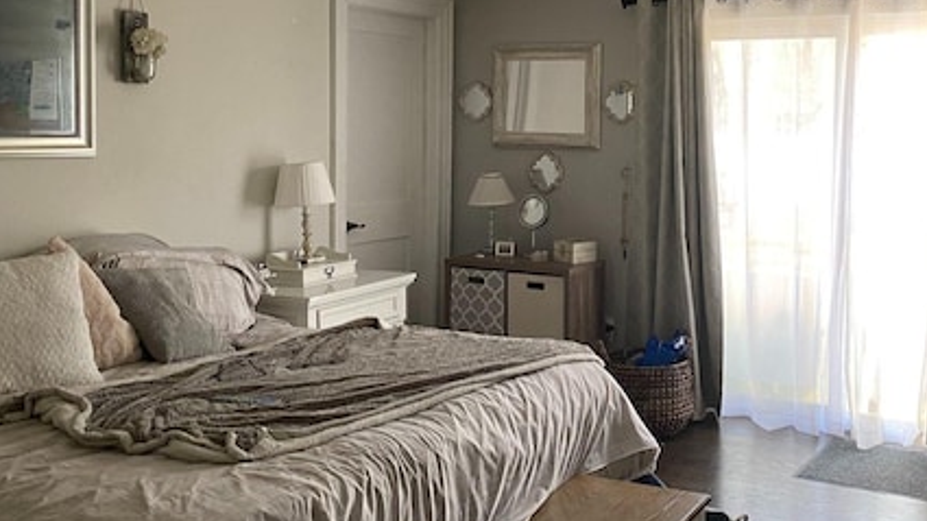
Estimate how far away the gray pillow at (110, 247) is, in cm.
389.6
